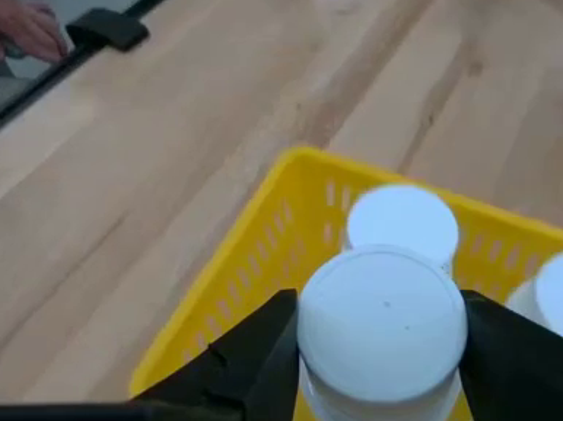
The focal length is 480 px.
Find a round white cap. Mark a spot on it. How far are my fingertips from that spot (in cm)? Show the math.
Where the fingertips would meet: pixel (374, 308), depth ≈ 10.9 cm
Round white cap: pixel (379, 306), depth ≈ 10.3 cm
Forward = object depth - fingertip depth = 10.3 - 10.9 = -0.6 cm
Right of the fingertips ≈ 0.0 cm
Down from the fingertips ≈ -0.1 cm
Distance = √(forward² + right² + down²) = √((-0.6)² + 0.0² + (-0.1)²) = 0.6 cm
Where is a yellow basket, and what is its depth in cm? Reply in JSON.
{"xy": [283, 239], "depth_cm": 19.7}
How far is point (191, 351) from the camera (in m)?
0.157
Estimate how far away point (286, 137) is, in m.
0.276
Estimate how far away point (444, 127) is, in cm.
27.7
